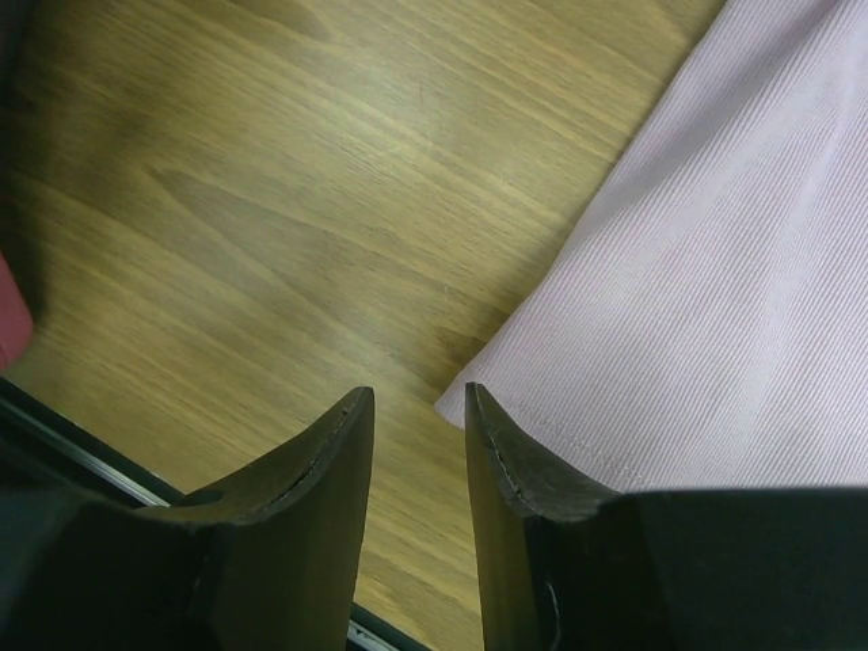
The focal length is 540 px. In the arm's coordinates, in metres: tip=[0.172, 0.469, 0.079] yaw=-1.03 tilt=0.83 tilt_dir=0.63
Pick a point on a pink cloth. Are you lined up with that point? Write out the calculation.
Pink cloth: pixel (688, 346)
Where the gripper would land, going straight down: (435, 375)
Offset right in the picture ≈ 0.088 m
Offset up in the picture ≈ 0.011 m
Picture right, in the arm's axes = (cos(yaw), sin(yaw)) = (cos(-1.03), sin(-1.03)) = (0.515, -0.857)
Picture up, in the arm's axes = (-sin(yaw), cos(yaw)) = (0.857, 0.515)
Move = offset right * picture right + offset up * picture up = 0.088 * (0.515, -0.857) + 0.011 * (0.857, 0.515) = (0.055, -0.070) m
Goal = tip + move = (0.172, 0.469) + (0.055, -0.070) = (0.227, 0.399) m
Length of the move = sqrt(0.055^2 + (-0.070)^2) = 0.089 m
Lined up (within 0.02 m)? 0.089 >= 0.02, so no
